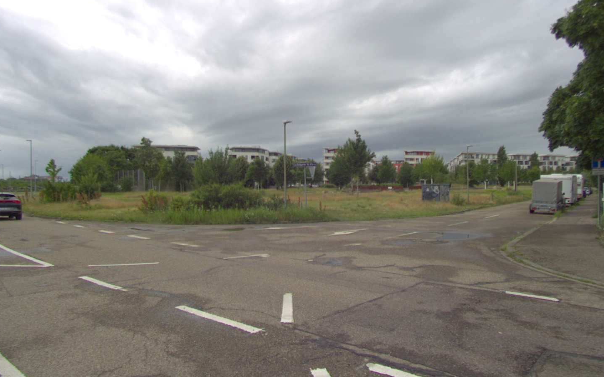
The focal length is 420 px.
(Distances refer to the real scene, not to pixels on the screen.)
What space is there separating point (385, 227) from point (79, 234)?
12.0 m

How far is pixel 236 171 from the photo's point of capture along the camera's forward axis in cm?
2523

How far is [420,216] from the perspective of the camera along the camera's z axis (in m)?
24.7

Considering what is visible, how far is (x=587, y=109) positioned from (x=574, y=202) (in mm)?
28409

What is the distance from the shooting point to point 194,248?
11311 mm

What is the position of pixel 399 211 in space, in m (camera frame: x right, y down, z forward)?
(6.61, 1.53, 28.59)

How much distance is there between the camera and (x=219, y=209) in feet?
70.9

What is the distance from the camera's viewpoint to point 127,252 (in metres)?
10.6

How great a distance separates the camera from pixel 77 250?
37.0 ft

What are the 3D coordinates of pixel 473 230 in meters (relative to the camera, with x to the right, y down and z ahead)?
(6.35, 1.51, 15.60)

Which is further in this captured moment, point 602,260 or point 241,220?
point 241,220

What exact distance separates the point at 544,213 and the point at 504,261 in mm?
20182

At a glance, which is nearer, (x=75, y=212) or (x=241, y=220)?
(x=241, y=220)

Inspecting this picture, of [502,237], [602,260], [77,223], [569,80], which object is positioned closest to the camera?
[602,260]

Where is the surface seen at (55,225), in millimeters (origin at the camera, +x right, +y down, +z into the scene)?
(-11687, 1722, 19594)

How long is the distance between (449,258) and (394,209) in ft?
69.5

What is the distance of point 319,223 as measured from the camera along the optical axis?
20.3 m

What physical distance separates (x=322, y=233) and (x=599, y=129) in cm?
871

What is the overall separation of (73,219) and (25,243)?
11.1m

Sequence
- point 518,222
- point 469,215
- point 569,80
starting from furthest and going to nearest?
point 469,215, point 518,222, point 569,80

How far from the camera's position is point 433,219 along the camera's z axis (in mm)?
22350

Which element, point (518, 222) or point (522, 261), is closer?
point (522, 261)

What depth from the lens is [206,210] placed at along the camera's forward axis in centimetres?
2272
